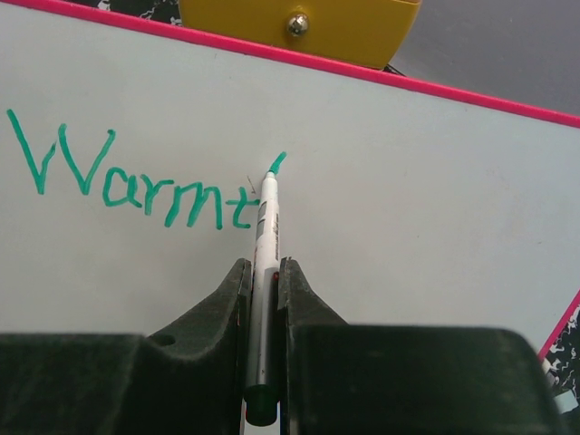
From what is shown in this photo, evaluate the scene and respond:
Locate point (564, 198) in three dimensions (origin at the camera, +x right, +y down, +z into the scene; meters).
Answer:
(0.163, -0.011, 0.232)

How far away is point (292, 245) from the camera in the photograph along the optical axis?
0.754 feet

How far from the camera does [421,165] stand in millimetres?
215

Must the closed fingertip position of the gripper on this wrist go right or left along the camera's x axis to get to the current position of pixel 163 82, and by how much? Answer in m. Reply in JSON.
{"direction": "left", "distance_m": 0.051}

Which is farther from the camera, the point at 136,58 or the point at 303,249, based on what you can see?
the point at 303,249

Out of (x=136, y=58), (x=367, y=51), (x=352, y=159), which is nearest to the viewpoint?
(x=136, y=58)

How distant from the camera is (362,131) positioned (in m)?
0.205

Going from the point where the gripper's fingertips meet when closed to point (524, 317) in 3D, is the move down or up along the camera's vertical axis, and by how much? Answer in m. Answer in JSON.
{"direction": "down", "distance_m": 0.050}

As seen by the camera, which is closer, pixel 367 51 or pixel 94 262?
pixel 94 262

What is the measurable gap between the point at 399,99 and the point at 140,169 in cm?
13.8

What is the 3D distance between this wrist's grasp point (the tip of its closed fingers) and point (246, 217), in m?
0.076

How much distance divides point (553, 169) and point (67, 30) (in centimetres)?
26.0

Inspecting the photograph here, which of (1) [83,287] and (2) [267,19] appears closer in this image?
(1) [83,287]

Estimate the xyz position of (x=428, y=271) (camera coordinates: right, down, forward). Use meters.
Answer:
(0.086, 0.034, 0.245)

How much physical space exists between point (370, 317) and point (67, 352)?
0.242 m

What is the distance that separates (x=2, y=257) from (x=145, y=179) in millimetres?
97

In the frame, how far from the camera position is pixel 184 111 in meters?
0.193

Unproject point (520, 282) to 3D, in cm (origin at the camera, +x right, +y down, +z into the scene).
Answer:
(15.1, 4.2, 25.6)

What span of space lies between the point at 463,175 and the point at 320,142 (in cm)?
8.4

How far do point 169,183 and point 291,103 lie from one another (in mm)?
76

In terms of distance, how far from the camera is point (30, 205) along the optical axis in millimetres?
207

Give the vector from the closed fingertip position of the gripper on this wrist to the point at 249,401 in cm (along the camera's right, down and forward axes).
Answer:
(0.0, 2.0, -6.6)

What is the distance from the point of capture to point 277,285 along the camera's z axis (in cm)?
11.8

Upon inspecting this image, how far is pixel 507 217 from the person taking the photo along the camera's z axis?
0.234m

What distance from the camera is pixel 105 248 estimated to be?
22.1 cm

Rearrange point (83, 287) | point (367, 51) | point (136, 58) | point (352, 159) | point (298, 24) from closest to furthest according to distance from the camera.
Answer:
1. point (136, 58)
2. point (352, 159)
3. point (83, 287)
4. point (298, 24)
5. point (367, 51)

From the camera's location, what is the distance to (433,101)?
20.1 cm
